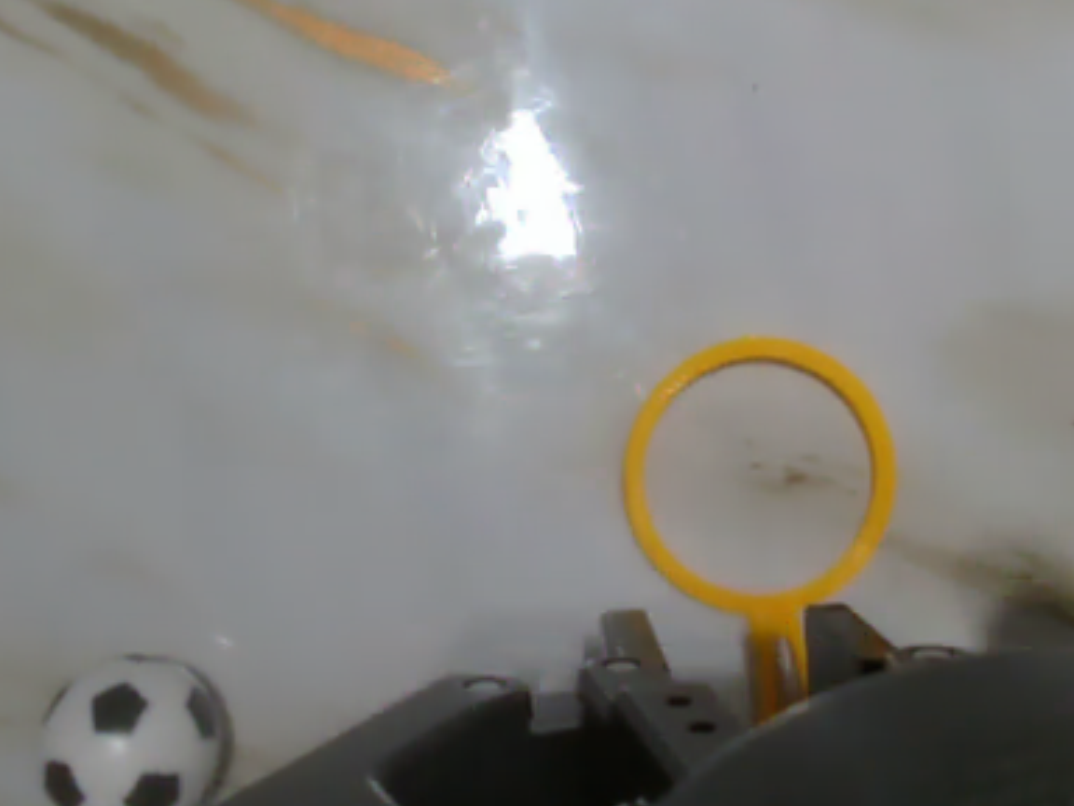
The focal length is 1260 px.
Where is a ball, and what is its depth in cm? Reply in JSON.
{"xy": [138, 734], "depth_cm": 24.3}
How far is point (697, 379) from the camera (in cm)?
28.1
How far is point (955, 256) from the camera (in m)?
0.284
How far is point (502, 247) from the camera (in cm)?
28.2
